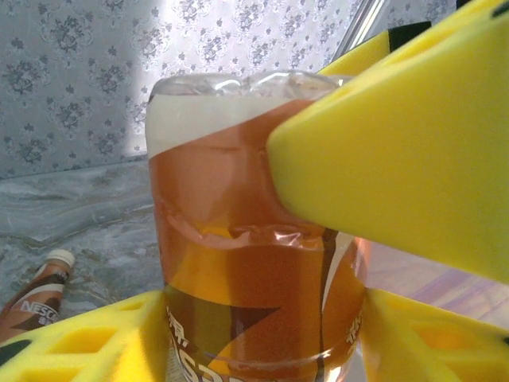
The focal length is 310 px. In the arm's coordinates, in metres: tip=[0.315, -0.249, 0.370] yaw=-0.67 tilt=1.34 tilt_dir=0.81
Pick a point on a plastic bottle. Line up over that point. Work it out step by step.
Plastic bottle: at (254, 239)
Spot straight below the gripper: (262, 308)
Error right in the image: about -0.014 m
Error up in the image: about -0.006 m, ignoring height (the point only appears above the landing spot because of the viewpoint)
Image right, in the arm's axes = (cos(yaw), sin(yaw)) = (cos(-0.67), sin(-0.67)) = (0.784, -0.621)
Image up, in the arm's axes = (-sin(yaw), cos(yaw)) = (0.621, 0.784)
Move = error right * image right + error up * image up = -0.014 * (0.784, -0.621) + (-0.006) * (0.621, 0.784) = (-0.015, 0.004) m
New position = tip + move = (0.315, -0.249) + (-0.015, 0.004) = (0.300, -0.245) m
Length of the move = sqrt((-0.015)^2 + 0.004^2) = 0.016 m
Already lined up (within 0.02 m)? 0.016 < 0.02, so yes
